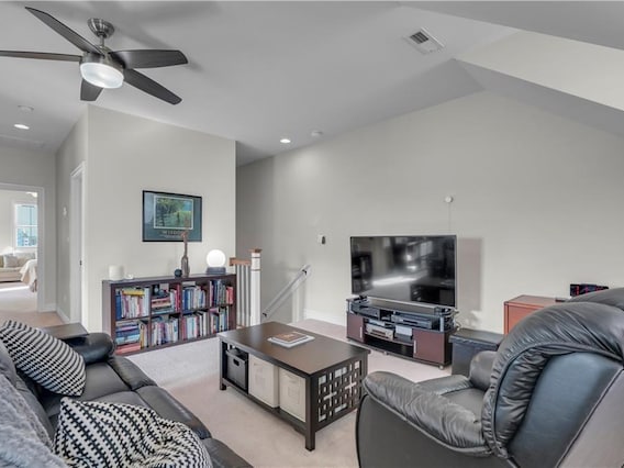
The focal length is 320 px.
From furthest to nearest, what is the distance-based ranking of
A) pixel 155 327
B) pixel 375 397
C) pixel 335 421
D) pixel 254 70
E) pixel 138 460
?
pixel 155 327 → pixel 254 70 → pixel 335 421 → pixel 375 397 → pixel 138 460

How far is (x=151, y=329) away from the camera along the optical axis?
3.58 meters

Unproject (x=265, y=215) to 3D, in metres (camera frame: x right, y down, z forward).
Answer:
(-0.86, -0.33, 5.82)

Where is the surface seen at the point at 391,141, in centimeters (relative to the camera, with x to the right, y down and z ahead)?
(100, -118, 415)

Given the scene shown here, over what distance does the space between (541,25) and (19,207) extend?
473 inches

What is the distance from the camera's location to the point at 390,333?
3514 millimetres

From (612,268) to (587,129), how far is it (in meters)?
1.19

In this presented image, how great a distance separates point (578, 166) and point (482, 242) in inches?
39.7

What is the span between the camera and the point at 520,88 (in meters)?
2.52

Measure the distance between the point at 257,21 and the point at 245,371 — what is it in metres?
2.46

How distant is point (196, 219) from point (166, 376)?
80.3 inches

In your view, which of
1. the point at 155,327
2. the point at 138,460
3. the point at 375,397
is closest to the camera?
the point at 138,460

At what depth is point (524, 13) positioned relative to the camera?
1530mm

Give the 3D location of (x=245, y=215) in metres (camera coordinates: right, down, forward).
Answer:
(-1.31, -0.36, 6.24)

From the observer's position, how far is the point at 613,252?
9.03 ft

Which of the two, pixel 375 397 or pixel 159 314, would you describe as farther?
pixel 159 314

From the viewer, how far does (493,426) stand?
1.02m

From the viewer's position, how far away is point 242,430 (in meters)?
2.05

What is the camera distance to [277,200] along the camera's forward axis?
18.4 ft

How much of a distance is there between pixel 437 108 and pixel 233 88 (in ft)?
7.46

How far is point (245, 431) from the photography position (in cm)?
204

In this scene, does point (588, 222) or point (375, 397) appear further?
point (588, 222)

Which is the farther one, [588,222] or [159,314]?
[159,314]
